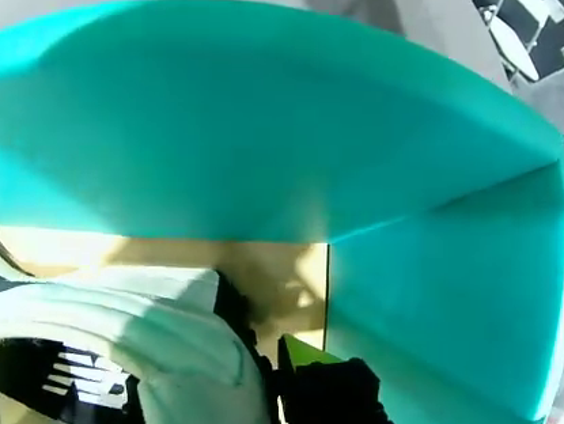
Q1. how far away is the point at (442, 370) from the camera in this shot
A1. Approximately 6.8 cm.

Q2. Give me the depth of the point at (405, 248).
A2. Approximately 9.7 cm.

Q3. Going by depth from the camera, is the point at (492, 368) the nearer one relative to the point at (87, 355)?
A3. Yes.

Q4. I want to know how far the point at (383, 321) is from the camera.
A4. Approximately 10.4 cm.

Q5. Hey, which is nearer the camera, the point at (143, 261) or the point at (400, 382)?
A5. The point at (400, 382).

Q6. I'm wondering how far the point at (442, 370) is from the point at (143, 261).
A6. Approximately 14.4 cm.

